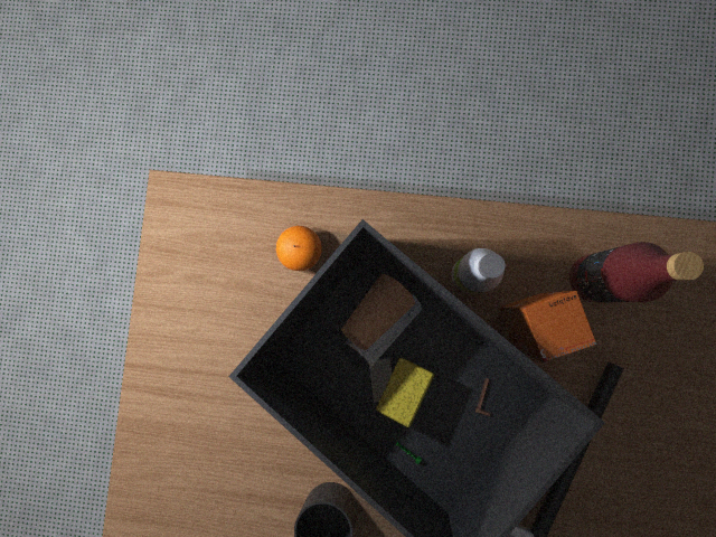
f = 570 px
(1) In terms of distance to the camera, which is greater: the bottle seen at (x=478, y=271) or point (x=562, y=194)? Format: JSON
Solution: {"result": "point (x=562, y=194)"}
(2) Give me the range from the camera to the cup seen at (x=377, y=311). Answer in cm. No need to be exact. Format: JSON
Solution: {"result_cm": 79}
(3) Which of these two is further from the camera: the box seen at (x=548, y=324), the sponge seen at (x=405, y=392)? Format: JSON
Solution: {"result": "sponge"}
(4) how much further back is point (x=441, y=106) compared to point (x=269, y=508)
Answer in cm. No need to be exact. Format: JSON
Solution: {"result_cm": 65}
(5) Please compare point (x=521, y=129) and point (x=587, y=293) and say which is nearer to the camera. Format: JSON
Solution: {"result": "point (x=587, y=293)"}
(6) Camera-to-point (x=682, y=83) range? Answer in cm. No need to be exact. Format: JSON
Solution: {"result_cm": 152}
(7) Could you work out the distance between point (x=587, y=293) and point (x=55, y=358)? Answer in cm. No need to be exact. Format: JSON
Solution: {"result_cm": 144}
